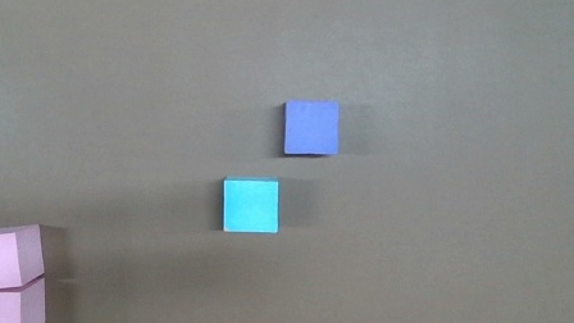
**In terms of width, is the light blue cube at <251, 198> smaller than 4 inches? Format: JSON**
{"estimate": true}

**To end up at the pink block at <7, 315>, should the light blue cube at <251, 198> be nudged left or right? Format: JSON**
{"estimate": "left"}

**Is the pink block at <7, 315> down or up from the light blue cube at <251, 198>, going by the image? Format: JSON**
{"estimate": "down"}

